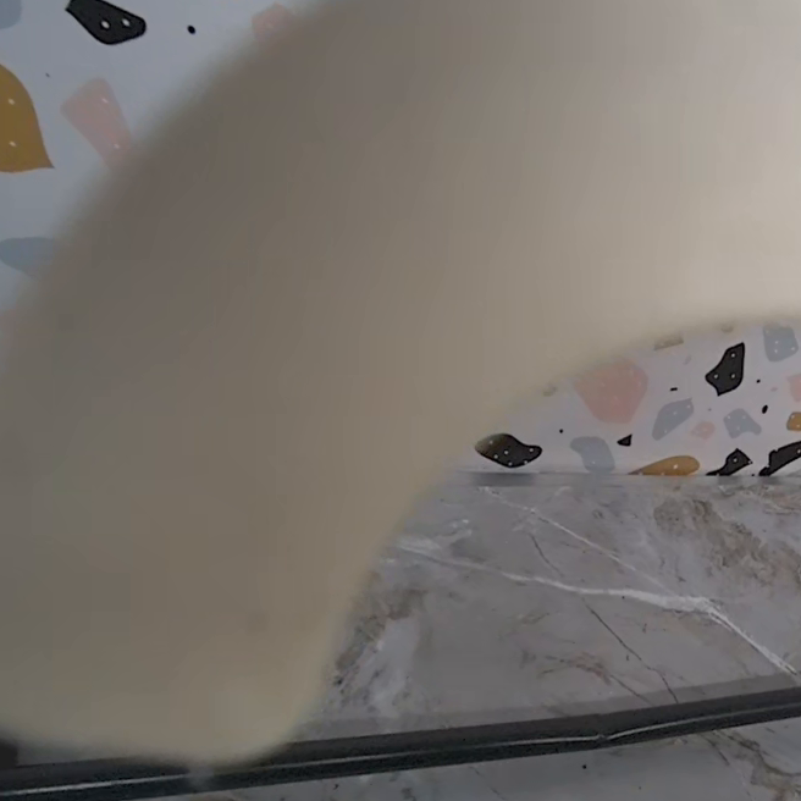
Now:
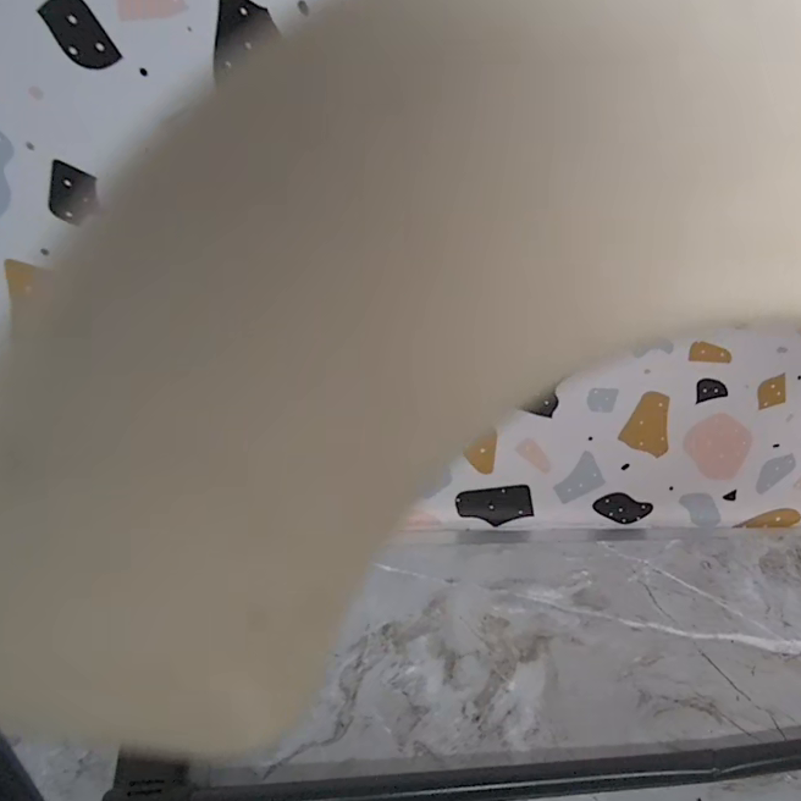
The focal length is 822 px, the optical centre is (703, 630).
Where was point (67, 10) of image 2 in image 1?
out of view
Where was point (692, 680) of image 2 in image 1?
[580, 639]
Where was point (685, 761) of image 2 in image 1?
[570, 726]
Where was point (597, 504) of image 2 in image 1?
[481, 446]
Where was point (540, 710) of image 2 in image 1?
[411, 671]
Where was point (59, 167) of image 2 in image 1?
out of view
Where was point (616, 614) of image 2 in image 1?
[499, 567]
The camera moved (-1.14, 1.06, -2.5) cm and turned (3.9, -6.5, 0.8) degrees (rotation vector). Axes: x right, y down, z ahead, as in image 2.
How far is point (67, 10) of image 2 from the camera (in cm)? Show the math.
Same point in image 1: out of view, so can't triangulate
Estimated depth ≈ 33.6 cm
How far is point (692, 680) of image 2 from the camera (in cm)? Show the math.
Same point in image 1: (580, 639)
Lens distortion: small
Without the rotation = (580, 639) rotated by (-3.9, 6.5, -0.8) degrees = (674, 696)
Parallax in x = 674 − 692 = -18 px
Pixels from centre = 674 − 703 = -29 px
Depth = (focal length × move right − pixels from centre × move ahead) ÷ parallax = (822 × (-1.14) − (-29) × (-2.5)) ÷ (-18) = (-937.08 − 72.5) ÷ (-18) = -1009.58 ÷ (-18) = 56.1 cm
